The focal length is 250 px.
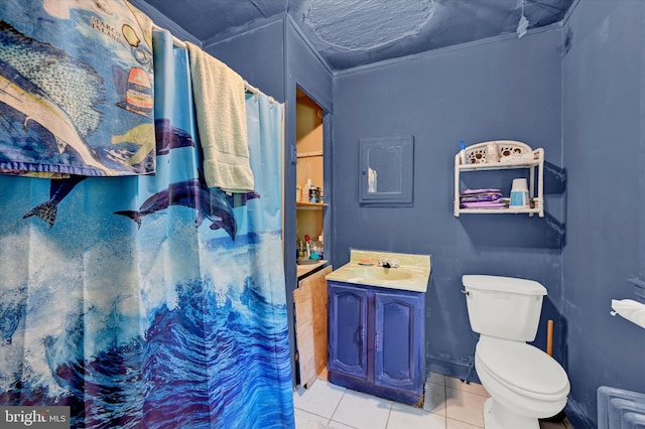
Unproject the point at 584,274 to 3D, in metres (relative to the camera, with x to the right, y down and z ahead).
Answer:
(1.52, 0.35, 1.45)

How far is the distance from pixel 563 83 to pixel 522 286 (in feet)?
4.59

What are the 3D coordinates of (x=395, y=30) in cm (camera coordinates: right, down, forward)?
(52, -130, 176)

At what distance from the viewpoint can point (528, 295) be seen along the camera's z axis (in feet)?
5.16

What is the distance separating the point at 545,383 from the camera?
1214mm

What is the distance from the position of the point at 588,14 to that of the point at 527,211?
1151mm

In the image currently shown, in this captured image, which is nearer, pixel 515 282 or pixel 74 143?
pixel 74 143

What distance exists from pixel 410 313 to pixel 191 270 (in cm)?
130

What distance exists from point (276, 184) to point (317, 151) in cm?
97

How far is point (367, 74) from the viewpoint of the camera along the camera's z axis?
221 centimetres

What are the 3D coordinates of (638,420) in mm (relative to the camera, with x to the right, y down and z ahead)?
(1000, 652, 790)

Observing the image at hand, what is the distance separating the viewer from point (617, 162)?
121 centimetres

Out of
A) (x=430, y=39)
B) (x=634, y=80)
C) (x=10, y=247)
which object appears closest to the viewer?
(x=10, y=247)

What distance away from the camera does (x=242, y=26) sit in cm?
174

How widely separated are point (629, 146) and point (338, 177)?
172 centimetres

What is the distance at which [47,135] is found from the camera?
624 mm

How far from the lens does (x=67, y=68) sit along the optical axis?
652 mm

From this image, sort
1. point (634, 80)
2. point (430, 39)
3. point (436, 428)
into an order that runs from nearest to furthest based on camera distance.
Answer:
point (634, 80) → point (436, 428) → point (430, 39)

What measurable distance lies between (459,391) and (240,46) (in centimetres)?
289

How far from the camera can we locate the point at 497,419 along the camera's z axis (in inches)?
55.9

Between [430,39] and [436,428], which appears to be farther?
[430,39]

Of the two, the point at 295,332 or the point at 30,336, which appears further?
the point at 295,332

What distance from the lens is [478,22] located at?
169 centimetres
